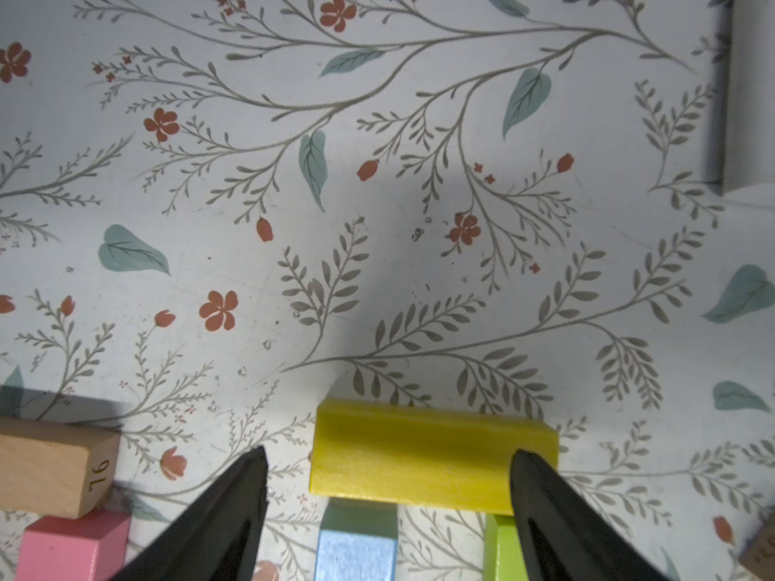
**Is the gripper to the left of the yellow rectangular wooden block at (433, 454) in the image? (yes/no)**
Yes

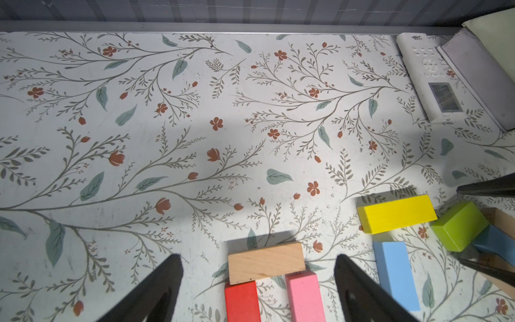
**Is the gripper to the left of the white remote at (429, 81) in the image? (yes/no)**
Yes

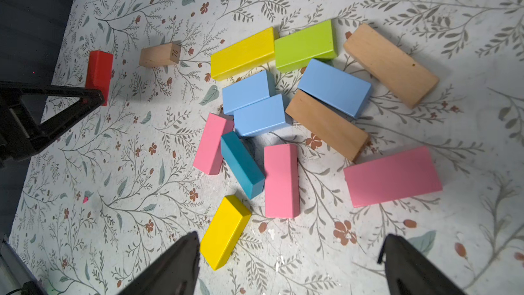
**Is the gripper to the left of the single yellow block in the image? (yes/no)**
No

